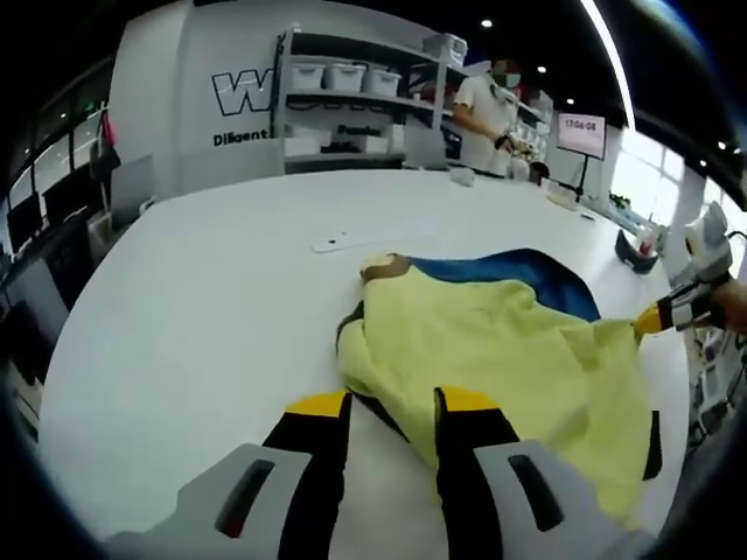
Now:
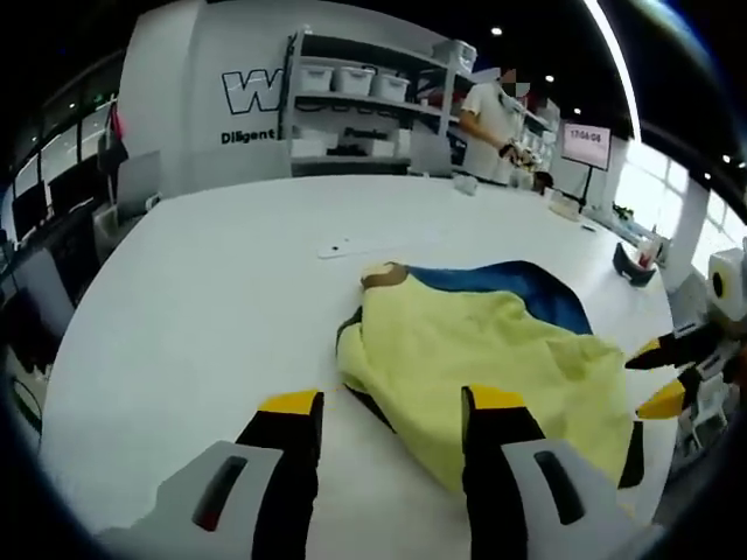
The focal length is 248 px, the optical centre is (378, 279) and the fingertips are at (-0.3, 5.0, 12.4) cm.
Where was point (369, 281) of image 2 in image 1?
[370, 273]
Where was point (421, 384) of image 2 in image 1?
[431, 382]
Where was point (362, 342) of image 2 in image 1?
[365, 338]
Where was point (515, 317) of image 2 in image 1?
[525, 307]
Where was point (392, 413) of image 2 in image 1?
[401, 417]
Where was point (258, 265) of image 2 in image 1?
[251, 263]
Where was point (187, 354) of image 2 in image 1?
[178, 359]
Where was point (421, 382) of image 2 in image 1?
[429, 377]
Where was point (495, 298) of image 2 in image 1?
[504, 287]
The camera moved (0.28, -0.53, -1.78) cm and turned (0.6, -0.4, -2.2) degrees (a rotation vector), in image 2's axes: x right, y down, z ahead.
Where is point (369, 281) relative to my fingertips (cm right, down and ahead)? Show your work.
Same point in image 1: (370, 273)
Lens distortion: small
Corrected for the turn = (370, 273) rotated by (-0.6, 0.4, 2.2) degrees = (372, 275)
Shift in y = 275 - 281 = -6 px, too small to triangulate
Estimated depth ≈ 24.4 cm
Right of the camera = (x - centre x) × depth / focal length = (369 - 378) × 24.4 / 248 = -0.9 cm
Down from the camera = (y - centre y) × depth / focal length = (281 - 279) × 24.4 / 248 = 0.2 cm
Offset = (right, down, depth) - fingertips = (-0.9, 0.2, 24.4) - (-0.3, 5.0, 12.4) = (-0.6, -4.8, 12.0) cm
Between the fingers? no
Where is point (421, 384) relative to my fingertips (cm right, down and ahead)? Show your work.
Same point in image 1: (431, 382)
Lens distortion: small
Corrected for the turn = (431, 382) rotated by (-0.6, 0.4, 2.2) degrees = (429, 387)
Shift in x = 429 - 421 = 8 px, too small to triangulate
Estimated depth ≈ 18.3 cm
Right of the camera ≈ 3.4 cm
Down from the camera ≈ 8.3 cm
Offset = (right, down, depth) - fingertips = (3.4, 8.3, 18.3) - (-0.3, 5.0, 12.4) = (3.7, 3.3, 5.9) cm
Between the fingers? no
